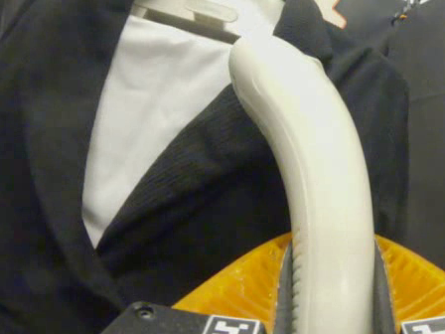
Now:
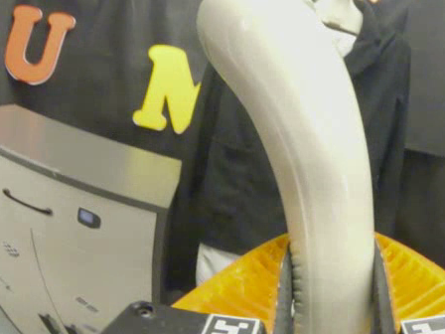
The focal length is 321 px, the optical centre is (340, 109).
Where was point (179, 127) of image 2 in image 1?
hidden
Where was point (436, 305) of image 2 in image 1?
on the gripper
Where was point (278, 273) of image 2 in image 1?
on the gripper
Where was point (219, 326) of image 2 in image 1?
on the gripper
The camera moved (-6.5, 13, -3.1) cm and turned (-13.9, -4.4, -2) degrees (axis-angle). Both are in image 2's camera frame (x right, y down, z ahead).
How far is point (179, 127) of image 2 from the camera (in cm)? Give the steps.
Match in image 1: hidden, so can't triangulate
Estimated depth ≈ 62.6 cm
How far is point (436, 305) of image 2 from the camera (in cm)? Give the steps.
Match in image 1: it moves with the camera, so can't triangulate
Estimated depth ≈ 7.5 cm
